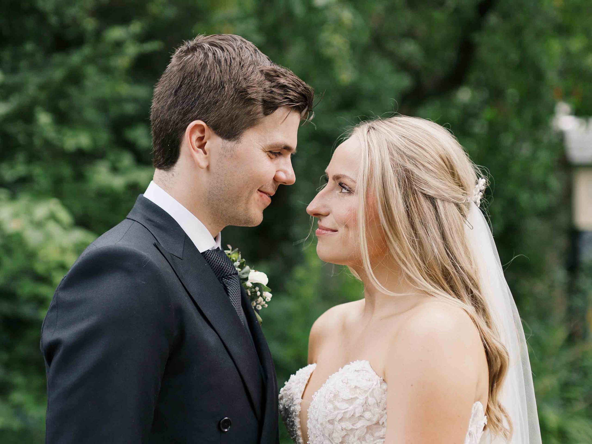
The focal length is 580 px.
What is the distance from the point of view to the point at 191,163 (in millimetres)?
2225

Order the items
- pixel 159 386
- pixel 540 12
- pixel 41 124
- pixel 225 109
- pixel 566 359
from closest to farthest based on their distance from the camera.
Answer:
pixel 159 386, pixel 225 109, pixel 41 124, pixel 566 359, pixel 540 12

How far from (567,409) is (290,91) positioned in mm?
4914

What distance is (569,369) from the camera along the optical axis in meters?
6.15

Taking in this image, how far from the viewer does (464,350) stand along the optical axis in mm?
2074

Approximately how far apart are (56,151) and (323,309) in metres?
3.32

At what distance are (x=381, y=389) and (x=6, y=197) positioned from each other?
4083 mm

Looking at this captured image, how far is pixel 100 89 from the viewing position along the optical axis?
5551 mm

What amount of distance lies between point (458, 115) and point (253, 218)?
6739 millimetres

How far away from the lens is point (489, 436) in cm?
246

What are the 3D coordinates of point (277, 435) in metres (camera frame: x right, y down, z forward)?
(-0.07, 0.83, 2.27)

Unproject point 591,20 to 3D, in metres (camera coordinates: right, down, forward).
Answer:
(3.86, -2.63, 7.60)

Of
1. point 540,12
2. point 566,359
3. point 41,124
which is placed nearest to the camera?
point 41,124

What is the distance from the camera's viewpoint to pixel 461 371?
2029 millimetres

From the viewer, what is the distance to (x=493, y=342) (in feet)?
7.41

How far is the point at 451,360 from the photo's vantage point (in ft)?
6.65

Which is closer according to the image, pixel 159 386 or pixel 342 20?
pixel 159 386

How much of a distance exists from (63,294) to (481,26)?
7.91 metres

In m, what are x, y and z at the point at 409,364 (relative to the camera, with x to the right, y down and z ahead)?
(0.40, 0.51, 2.06)

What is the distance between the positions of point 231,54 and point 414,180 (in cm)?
89

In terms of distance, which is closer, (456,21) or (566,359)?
(566,359)

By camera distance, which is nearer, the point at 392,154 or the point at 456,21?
the point at 392,154

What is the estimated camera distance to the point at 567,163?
1016cm
